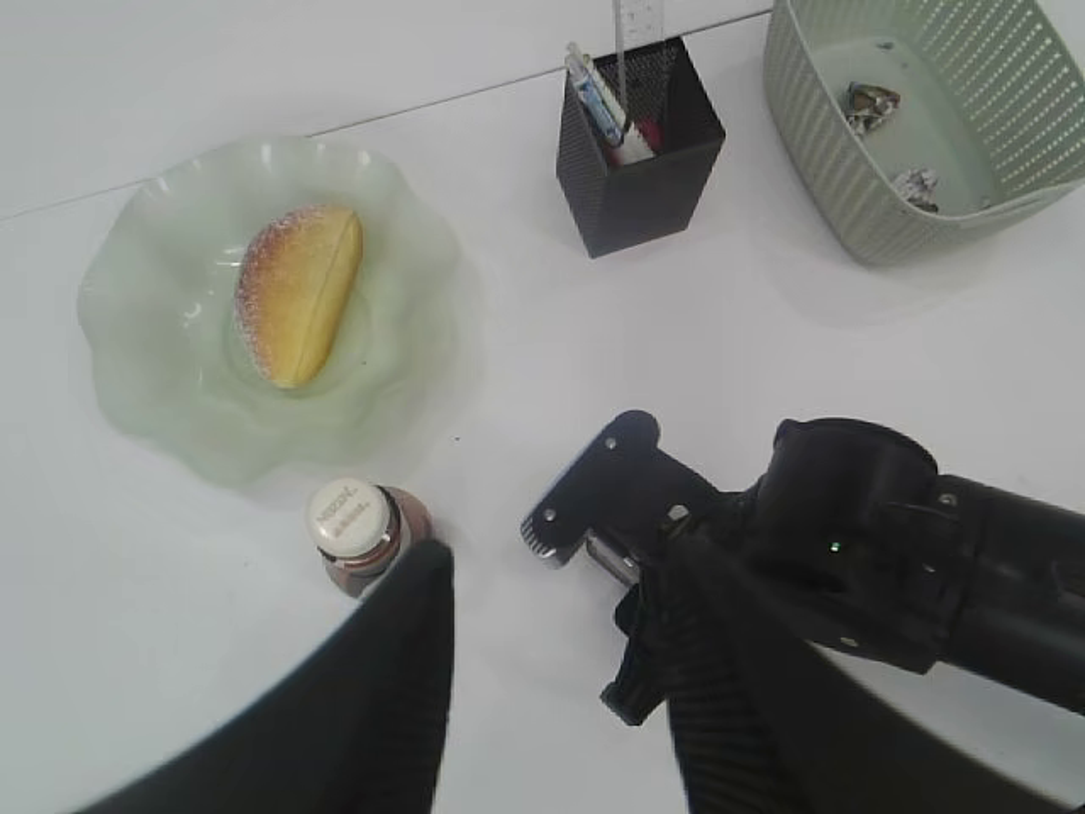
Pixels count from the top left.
If the plate located at (178, 382) were pushed directly away from the centre of the photo, which way would it move in the image, right or left?
left
Which way does the plate located at (178, 382) travel if it's shoved outward, away from the photo's middle, right or left?
left
If the two vertical halves of the frame changed places, would the part of the grey-green basket located at (985, 75) be found to the right of the centre line?
no
